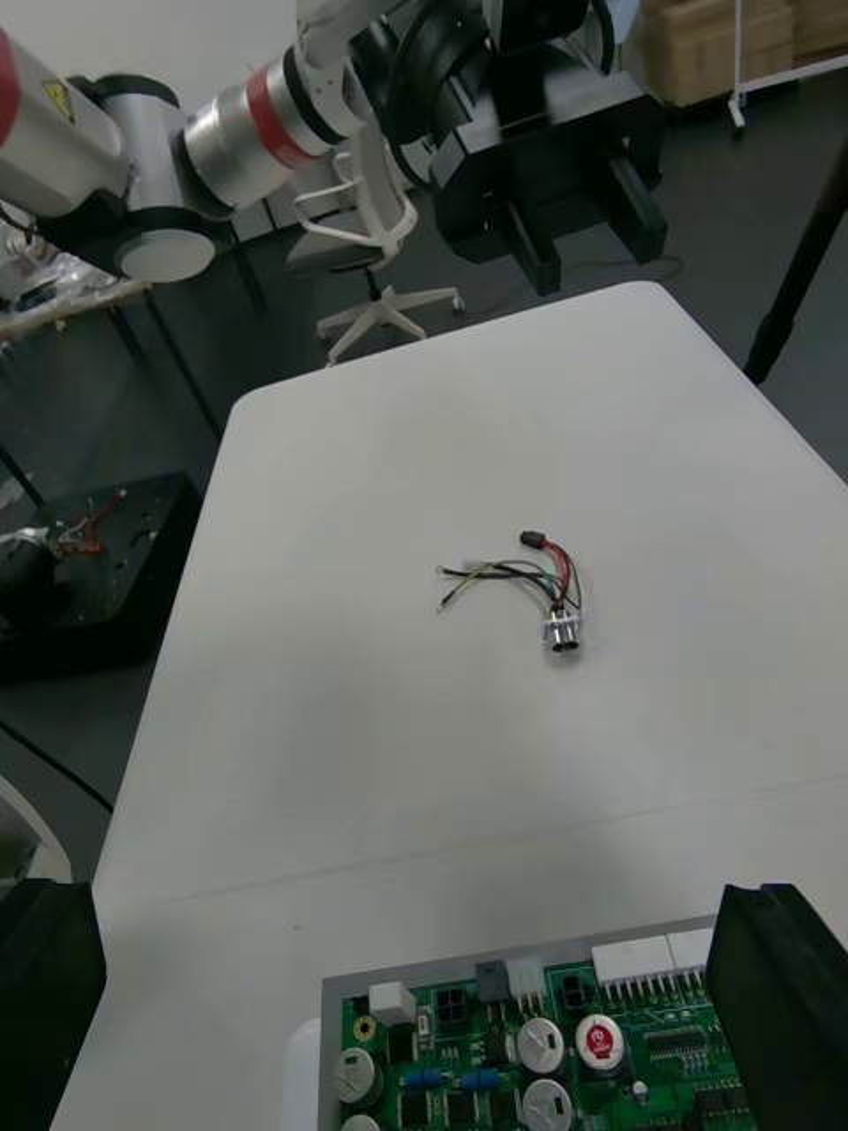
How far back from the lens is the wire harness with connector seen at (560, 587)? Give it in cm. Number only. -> 65.8
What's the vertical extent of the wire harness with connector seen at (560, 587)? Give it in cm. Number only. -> 2.1
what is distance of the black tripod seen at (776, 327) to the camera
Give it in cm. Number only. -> 115.5
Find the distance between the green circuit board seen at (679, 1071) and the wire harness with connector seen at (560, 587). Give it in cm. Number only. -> 43.7
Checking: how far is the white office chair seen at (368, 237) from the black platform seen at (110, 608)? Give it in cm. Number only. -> 162.9
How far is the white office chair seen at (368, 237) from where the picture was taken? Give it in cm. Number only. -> 253.7
